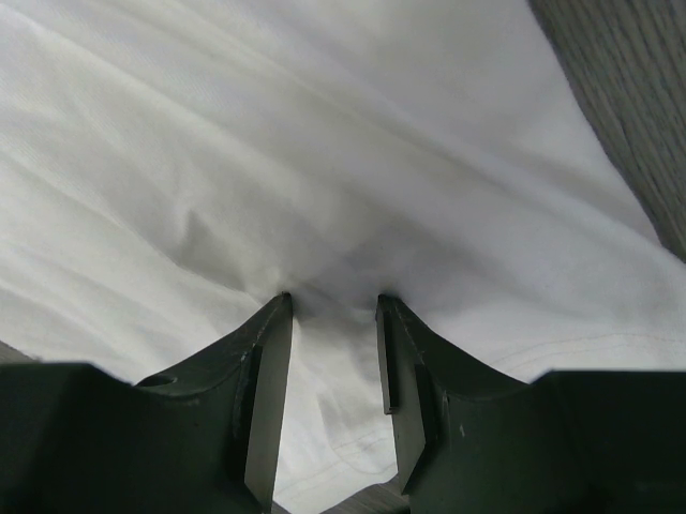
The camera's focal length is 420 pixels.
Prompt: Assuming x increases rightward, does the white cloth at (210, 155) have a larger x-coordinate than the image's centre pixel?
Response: no

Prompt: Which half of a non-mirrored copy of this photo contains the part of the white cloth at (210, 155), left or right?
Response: left

